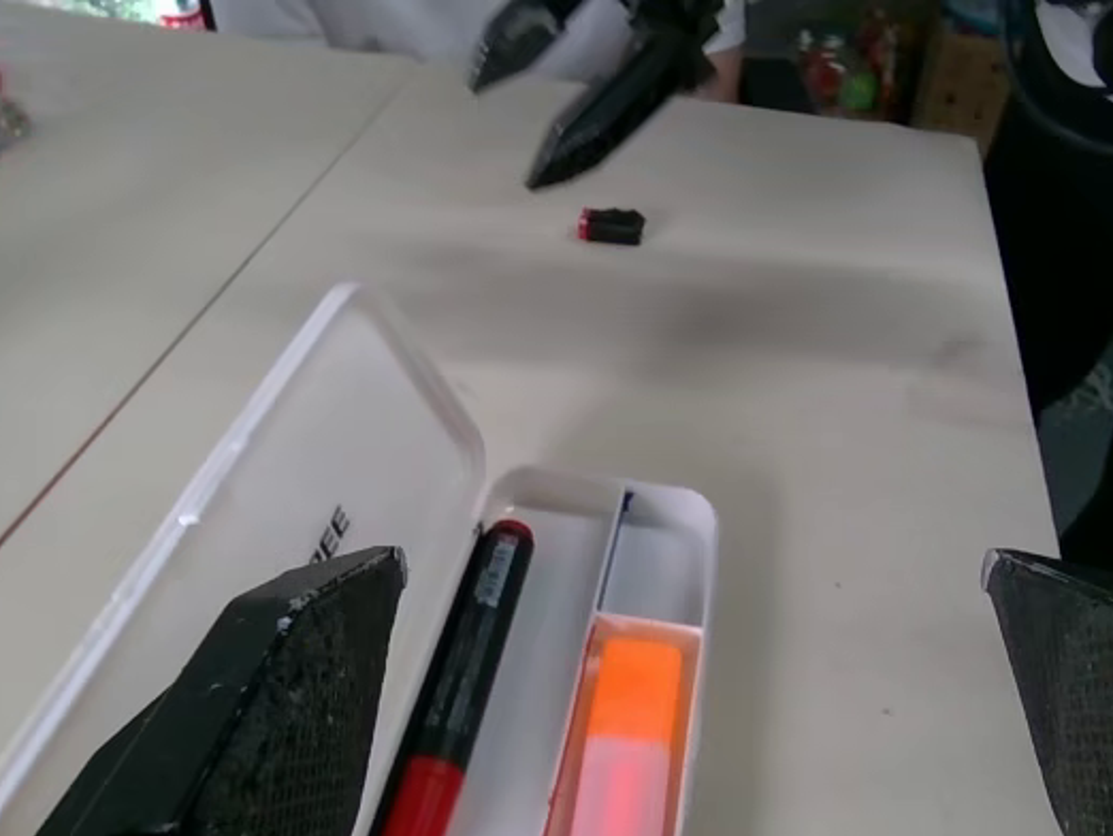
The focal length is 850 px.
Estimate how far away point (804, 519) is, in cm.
33.3
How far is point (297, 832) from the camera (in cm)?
7.2
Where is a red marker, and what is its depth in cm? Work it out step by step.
Location: (457, 687)
Endpoints: (420, 693), (483, 712)
Size in the image = √((483 − 420)² + (712 − 693)²) = 66 px
Physical size ≈ 2.0 cm
Depth = focal length × physical size / size in the image = 850 × 2.0 / 66 = 25.8 cm
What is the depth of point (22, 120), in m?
0.500
